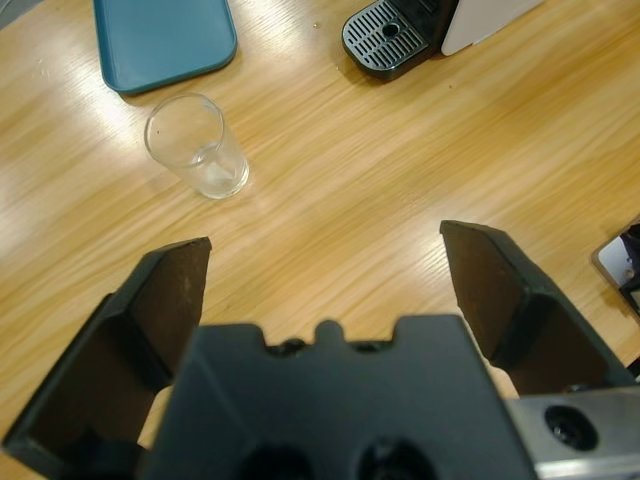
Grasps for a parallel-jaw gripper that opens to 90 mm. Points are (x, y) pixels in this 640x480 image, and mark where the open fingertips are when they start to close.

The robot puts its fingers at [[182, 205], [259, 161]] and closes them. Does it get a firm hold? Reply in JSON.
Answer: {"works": false, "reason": "slips"}

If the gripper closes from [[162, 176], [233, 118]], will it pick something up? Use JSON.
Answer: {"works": true}

